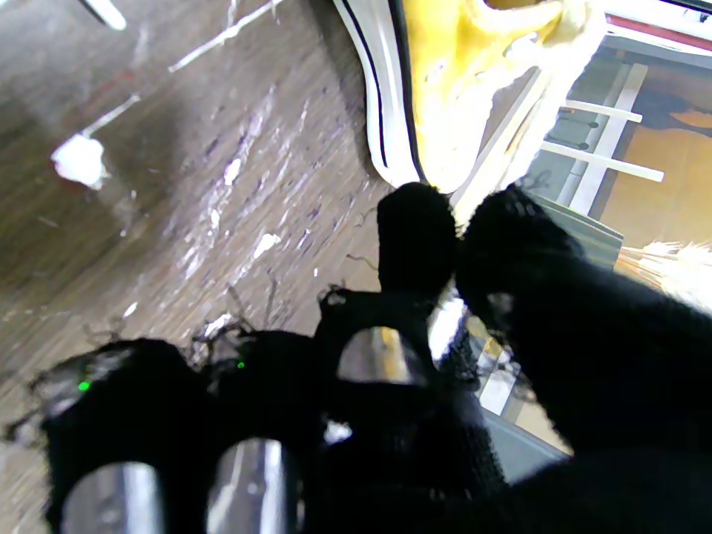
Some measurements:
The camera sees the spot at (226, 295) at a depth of 18.0 centimetres.
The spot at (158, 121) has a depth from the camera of 10.2 centimetres.
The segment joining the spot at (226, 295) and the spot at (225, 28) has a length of 10.8 centimetres.
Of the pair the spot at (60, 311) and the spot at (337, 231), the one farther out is the spot at (337, 231).
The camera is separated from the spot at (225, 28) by 11.0 centimetres.
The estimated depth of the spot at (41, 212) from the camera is 8.2 centimetres.
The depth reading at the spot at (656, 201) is 65.5 centimetres.
